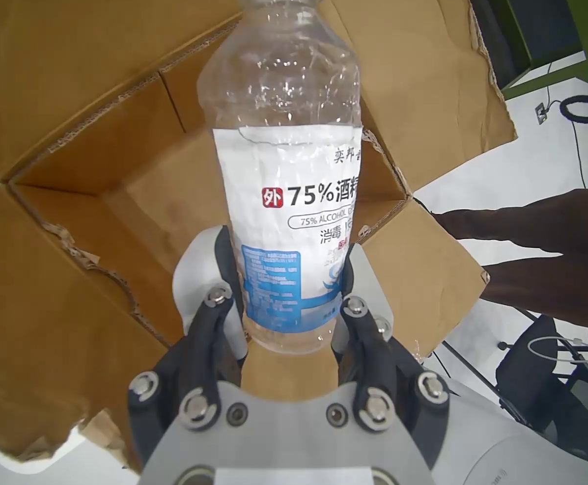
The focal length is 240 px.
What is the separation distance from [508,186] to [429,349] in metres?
1.786

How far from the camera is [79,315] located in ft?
0.511

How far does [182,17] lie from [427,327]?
0.330 metres

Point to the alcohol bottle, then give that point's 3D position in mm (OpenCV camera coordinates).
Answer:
[282,134], at (-4, -35, 77)

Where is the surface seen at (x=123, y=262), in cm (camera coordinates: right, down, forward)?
(-18.1, 2.1, 23.9)

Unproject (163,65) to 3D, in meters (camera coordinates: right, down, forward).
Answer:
(-0.105, -0.143, 0.182)

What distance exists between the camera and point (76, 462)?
33.8 centimetres

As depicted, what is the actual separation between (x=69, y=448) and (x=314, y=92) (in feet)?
1.983

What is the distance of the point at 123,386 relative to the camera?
15.1 centimetres

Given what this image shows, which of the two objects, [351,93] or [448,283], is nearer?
[351,93]

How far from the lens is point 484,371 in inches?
59.56

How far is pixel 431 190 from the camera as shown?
1294 millimetres

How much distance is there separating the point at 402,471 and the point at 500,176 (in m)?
1.902

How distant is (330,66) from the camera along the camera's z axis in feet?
0.253

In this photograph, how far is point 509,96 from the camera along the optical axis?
60.6 centimetres

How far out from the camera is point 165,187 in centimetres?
32.7
